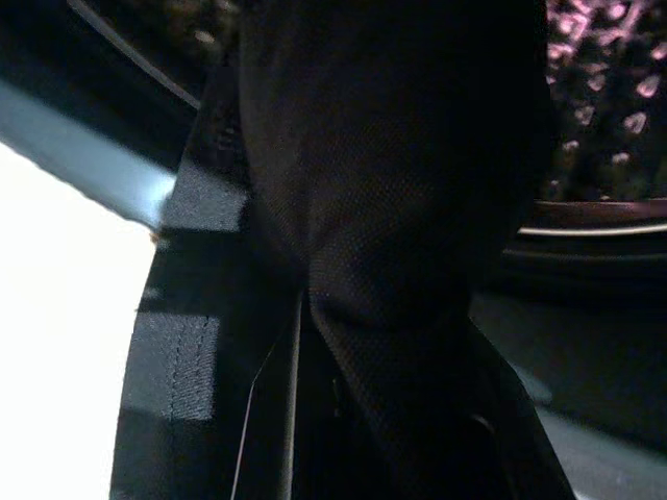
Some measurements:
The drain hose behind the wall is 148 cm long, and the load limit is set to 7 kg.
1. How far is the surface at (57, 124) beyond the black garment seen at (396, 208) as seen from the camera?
12.0 cm.
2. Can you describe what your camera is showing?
Dark fabric with a stitched strap-like piece hangs close to the camera, in front of a curved rim and a shiny, perforated-looking surface lit pinkish at the upper right.
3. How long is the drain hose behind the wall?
The drain hose behind the wall is 148 cm long.
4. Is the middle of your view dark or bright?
Dark
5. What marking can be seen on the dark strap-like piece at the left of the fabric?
Lines of stitching
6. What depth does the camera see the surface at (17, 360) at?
20.6 cm.
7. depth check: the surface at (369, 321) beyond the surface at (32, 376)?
No.
